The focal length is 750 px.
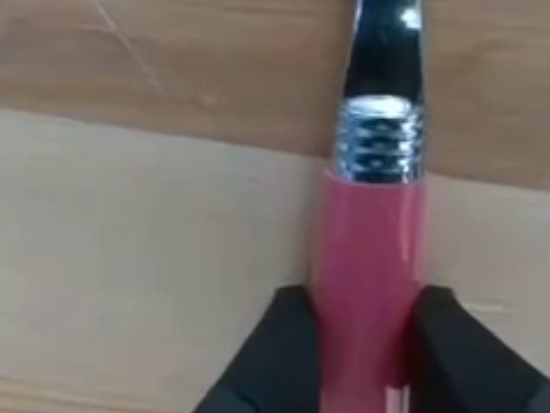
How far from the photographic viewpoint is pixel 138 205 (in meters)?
0.097

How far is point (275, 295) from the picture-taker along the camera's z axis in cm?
10.3

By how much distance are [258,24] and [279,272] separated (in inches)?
1.30

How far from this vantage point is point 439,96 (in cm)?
9.3

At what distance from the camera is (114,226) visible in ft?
0.321

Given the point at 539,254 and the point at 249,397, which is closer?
the point at 249,397

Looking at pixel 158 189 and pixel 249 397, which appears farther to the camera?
pixel 158 189

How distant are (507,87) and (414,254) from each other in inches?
0.94

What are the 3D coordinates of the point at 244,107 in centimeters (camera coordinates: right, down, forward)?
(-0.4, -1.2, 9.1)

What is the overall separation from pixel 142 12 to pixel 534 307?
0.066 m

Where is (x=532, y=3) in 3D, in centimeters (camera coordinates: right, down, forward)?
(3.1, -2.4, 8.8)

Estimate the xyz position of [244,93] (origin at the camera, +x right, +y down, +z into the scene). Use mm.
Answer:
(-4, -14, 90)

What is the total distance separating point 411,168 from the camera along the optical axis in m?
0.093

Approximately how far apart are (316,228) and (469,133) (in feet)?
0.076

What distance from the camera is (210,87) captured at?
0.090m

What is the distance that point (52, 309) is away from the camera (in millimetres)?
103

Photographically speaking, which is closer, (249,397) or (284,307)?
(249,397)

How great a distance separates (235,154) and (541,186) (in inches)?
1.57

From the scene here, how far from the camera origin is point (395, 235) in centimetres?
9.5

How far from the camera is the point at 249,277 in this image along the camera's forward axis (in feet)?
0.334

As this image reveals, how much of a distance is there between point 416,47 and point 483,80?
1.0 cm
